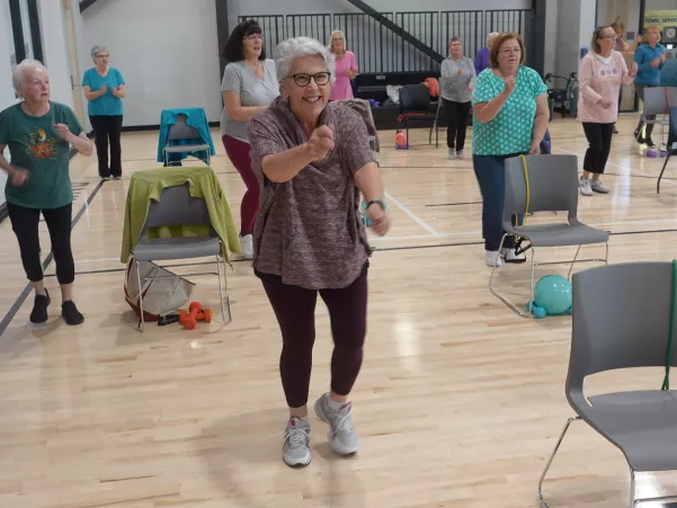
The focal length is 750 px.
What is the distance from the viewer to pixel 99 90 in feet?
28.0

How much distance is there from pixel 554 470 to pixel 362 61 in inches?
497

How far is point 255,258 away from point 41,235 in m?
4.62

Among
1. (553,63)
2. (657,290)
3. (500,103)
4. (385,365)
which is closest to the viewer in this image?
(657,290)

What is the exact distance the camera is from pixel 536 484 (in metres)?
2.57

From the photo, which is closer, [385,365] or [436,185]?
[385,365]

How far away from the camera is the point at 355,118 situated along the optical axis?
232 cm

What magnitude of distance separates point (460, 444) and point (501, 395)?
468 mm

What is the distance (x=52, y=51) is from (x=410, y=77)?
6.48 metres

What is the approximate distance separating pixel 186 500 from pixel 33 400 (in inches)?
45.6

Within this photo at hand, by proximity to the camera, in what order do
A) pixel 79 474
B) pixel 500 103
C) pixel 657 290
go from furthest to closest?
1. pixel 500 103
2. pixel 79 474
3. pixel 657 290

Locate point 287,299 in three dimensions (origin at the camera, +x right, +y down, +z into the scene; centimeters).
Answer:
(-17, 15, 243)

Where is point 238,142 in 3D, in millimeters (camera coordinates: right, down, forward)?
(-657, -731, 4894)

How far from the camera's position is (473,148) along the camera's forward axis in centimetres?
485

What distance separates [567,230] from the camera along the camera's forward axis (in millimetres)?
4281

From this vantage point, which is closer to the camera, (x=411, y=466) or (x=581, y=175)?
(x=411, y=466)

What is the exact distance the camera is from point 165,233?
4297mm

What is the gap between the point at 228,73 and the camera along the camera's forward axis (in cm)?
471

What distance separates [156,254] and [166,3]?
10814 mm

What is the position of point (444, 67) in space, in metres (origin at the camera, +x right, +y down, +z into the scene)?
(1.40, -2.47, 9.93)

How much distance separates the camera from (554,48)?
1482 centimetres

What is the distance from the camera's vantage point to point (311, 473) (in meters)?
2.66

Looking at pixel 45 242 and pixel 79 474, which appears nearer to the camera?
pixel 79 474
